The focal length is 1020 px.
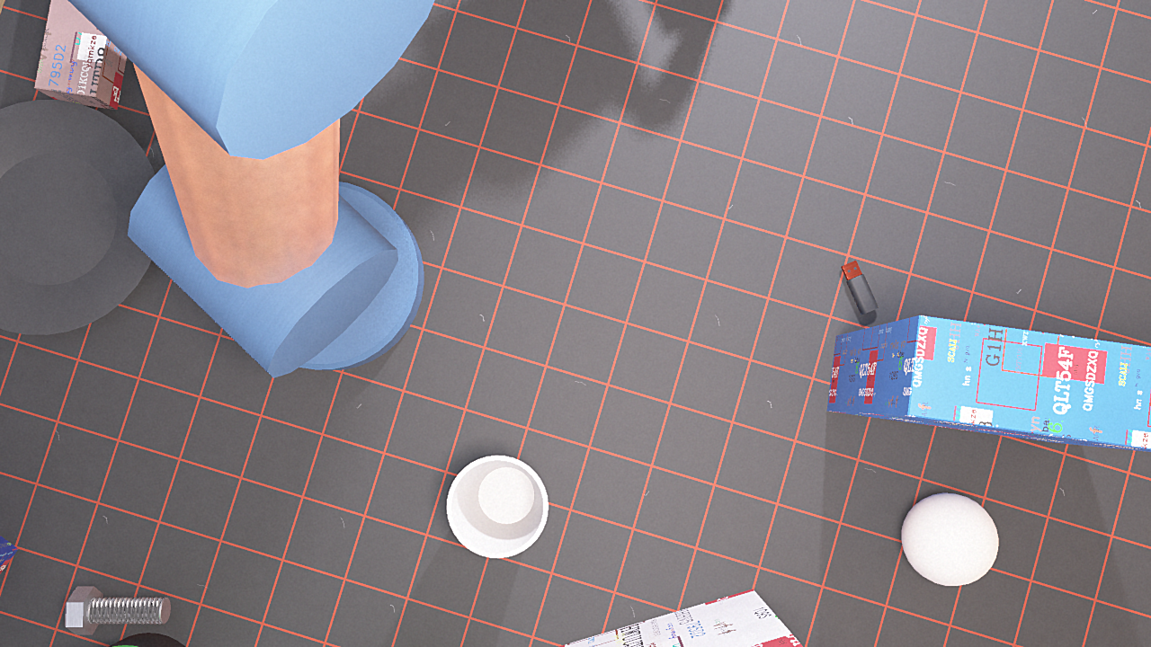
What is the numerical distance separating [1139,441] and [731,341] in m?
0.294

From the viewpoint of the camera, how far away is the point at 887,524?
2.567 feet

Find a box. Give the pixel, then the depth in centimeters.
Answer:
(996, 382), 59.1 centimeters

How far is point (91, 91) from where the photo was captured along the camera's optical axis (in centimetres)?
77.5

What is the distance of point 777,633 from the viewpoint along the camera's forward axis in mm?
640

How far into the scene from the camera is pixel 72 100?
0.799 m

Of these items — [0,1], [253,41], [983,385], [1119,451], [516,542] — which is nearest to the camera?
[253,41]

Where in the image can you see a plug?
(859, 288)

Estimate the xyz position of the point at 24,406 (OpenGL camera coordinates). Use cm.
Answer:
(-42.9, -6.5, -79.5)

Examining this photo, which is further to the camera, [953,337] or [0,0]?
[0,0]

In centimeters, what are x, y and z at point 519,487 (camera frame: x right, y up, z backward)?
(-4.3, -12.6, -78.3)

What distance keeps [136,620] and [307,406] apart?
0.200 m

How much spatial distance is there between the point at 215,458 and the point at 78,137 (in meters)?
0.274

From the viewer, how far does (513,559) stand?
78.3 cm

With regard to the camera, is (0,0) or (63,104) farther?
(0,0)

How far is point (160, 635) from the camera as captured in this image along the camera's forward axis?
77.8cm

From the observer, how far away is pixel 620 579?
0.781 m

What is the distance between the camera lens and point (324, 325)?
63.2 cm

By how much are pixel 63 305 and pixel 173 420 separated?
0.122m
